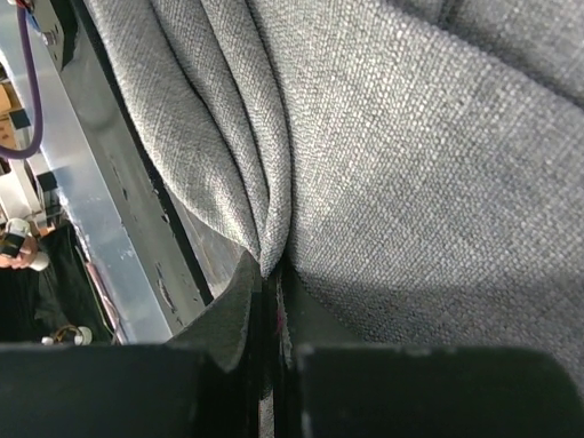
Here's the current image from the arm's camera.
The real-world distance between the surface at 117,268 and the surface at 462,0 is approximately 48.2 centimeters.
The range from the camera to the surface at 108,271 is 56.7 centimeters.
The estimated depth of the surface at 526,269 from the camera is 8.0 centimeters.
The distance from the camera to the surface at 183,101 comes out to 12.9 centimeters.
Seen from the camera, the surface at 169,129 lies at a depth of 12.9 centimeters.
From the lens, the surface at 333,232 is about 11.5 centimeters away.
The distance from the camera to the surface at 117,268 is 49.2 centimeters.
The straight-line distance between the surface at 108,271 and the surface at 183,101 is 49.4 centimeters.
